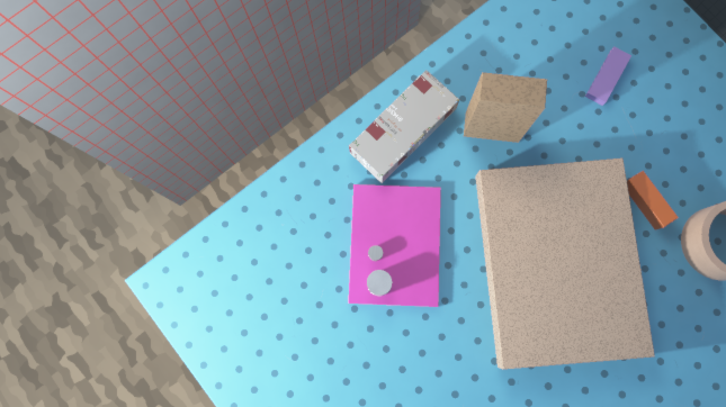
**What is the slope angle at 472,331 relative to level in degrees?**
0

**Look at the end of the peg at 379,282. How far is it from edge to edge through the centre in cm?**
3

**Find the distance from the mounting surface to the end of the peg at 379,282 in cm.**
3

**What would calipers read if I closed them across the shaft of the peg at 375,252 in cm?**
2

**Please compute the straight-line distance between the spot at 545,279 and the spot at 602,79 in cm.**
28

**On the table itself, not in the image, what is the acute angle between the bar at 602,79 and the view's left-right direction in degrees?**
59

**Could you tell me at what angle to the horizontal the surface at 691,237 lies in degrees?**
90

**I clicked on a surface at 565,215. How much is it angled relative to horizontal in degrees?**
0

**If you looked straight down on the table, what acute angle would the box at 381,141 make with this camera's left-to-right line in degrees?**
45

